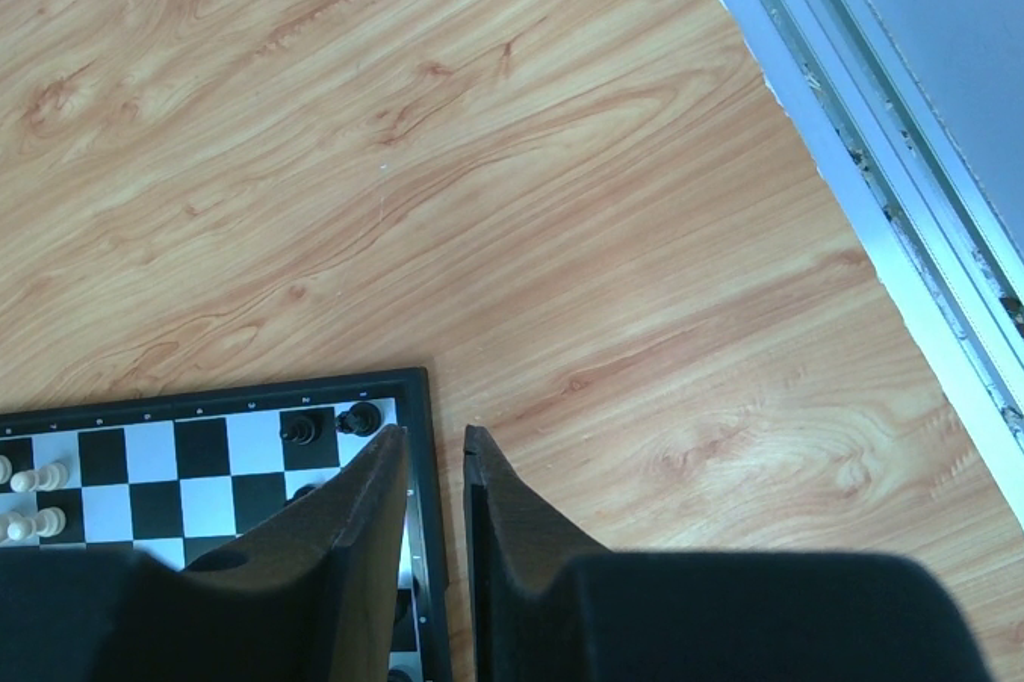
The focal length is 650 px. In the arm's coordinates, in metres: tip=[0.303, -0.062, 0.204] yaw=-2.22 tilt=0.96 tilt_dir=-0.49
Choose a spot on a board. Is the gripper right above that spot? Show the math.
Board: at (186, 472)
Where the gripper would land: (528, 420)
Error right in the picture ≈ -0.185 m
Error up in the picture ≈ -0.030 m
Picture right, in the arm's axes = (cos(yaw), sin(yaw)) = (cos(-2.22), sin(-2.22)) = (-0.605, -0.797)
Picture up, in the arm's axes = (-sin(yaw), cos(yaw)) = (0.797, -0.605)
Move = error right · picture right + error up · picture up = -0.185 · (-0.605, -0.797) + (-0.030) · (0.797, -0.605) = (0.088, 0.166) m
New position = tip + move = (0.303, -0.062) + (0.088, 0.166) = (0.391, 0.104) m
Length of the move = √(0.088² + 0.166²) = 0.188 m
Lined up (within 0.02 m)? 0.188 ≥ 0.02, so no
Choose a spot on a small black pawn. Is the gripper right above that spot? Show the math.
Small black pawn: at (360, 419)
Where the gripper would land: (528, 420)
Error right in the picture ≈ -0.079 m
Error up in the picture ≈ 0.000 m
Picture right, in the arm's axes = (cos(yaw), sin(yaw)) = (cos(-2.22), sin(-2.22)) = (-0.605, -0.797)
Picture up, in the arm's axes = (-sin(yaw), cos(yaw)) = (0.797, -0.605)
Move = error right · picture right + error up · picture up = -0.079 · (-0.605, -0.797) + 0.000 · (0.797, -0.605) = (0.048, 0.063) m
New position = tip + move = (0.303, -0.062) + (0.048, 0.063) = (0.351, 0.001) m
Length of the move = √(0.048² + 0.063²) = 0.079 m
Lined up (within 0.02 m)? 0.079 ≥ 0.02, so no
